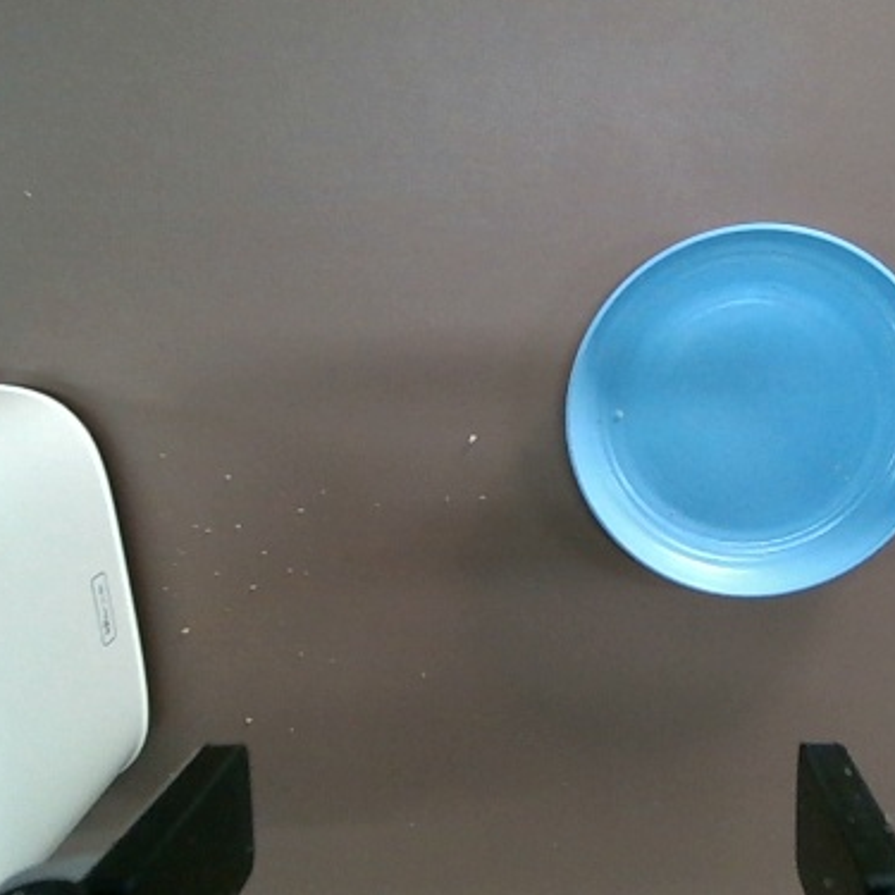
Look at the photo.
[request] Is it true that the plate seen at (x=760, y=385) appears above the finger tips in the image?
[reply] Yes.
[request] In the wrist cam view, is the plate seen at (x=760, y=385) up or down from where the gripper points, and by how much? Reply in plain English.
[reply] The up/down move of the end effector in its own frame that lines it up with the plate seen at (x=760, y=385) is 4.8 centimeters up.
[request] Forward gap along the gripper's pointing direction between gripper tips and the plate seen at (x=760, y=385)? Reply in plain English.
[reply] Depth-wise, along the approach, the plate seen at (x=760, y=385) lies in front of the fingers by 33.7 centimeters.
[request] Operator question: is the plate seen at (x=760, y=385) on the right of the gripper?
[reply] yes
